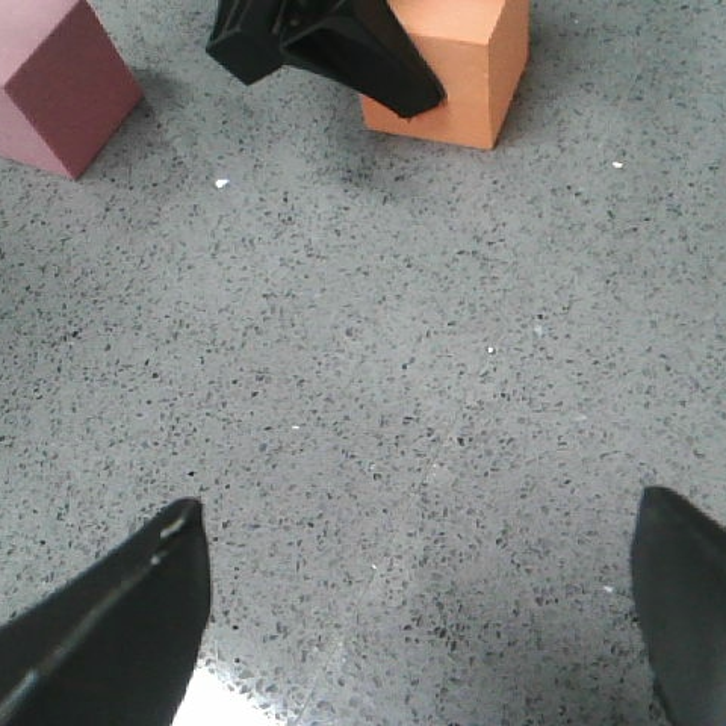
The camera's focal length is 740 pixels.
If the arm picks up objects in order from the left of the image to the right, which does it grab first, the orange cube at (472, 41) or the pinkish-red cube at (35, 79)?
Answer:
the pinkish-red cube
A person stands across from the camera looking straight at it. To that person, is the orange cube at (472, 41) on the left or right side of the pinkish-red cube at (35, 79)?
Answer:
left
